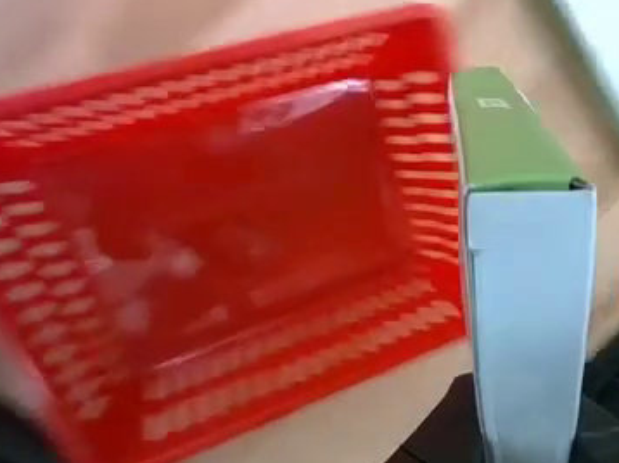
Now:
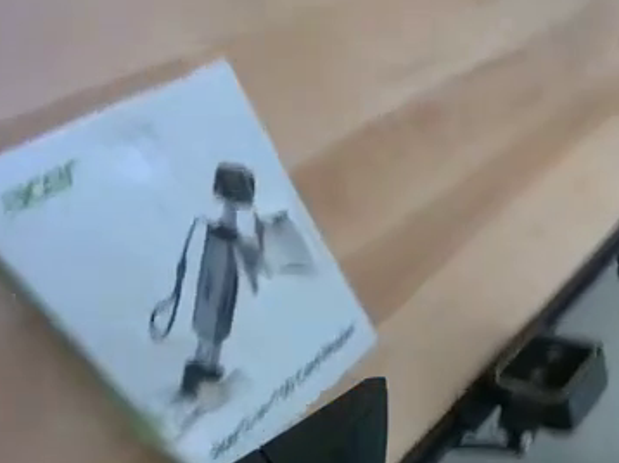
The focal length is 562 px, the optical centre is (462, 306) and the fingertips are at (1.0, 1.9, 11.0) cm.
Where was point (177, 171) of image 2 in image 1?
out of view
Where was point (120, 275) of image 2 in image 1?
[616, 15]
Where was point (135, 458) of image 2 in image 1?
[614, 150]
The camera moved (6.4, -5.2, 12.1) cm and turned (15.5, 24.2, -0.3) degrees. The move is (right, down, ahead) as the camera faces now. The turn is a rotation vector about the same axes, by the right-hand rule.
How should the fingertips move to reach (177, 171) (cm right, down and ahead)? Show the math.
Match in image 1: out of view, so can't triangulate
Depth ≈ 19.3 cm
Right of the camera = (x - centre x) · depth / focal length = (177 - 462) · 19.3 / 562 = -9.8 cm
Down from the camera = (y - centre y) · depth / focal length = (171 - 306) · 19.3 / 562 = -4.6 cm
From the fingertips = (right, down, depth) - fingertips = (-9.8, -4.6, 19.3) - (1.0, 1.9, 11.0) = (-10.8, -6.5, 8.3) cm
Between the fingers? no
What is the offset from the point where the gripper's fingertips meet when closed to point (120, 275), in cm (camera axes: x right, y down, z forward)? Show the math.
Match in image 1: (616, 15)
Lens distortion: small
With the camera's turn undone = (616, 15) rotated by (-15.5, -24.2, 0.3) degrees = (371, 194)
Shift in x = 371 - 120 = 251 px
Pixels from centre = 371 - 462 = -91 px
Depth = (focal length · move right - pixels from centre · move ahead) / shift = (562 · 6.4 - (-91) · 12.1) / 251 = (3596.8 - (-1101.1)) / 251 = 4697.9 / 251 = 18.7 cm
Right of the camera = (x - centre x) · depth / focal length = (120 - 462) · 18.7 / 562 = -11.4 cm
Down from the camera = (y - centre y) · depth / focal length = (275 - 306) · 18.7 / 562 = -1.0 cm
From the fingertips = (right, down, depth) - fingertips = (-11.4, -1.0, 18.7) - (1.0, 1.9, 11.0) = (-12.4, -2.9, 7.7) cm
Between the fingers? no
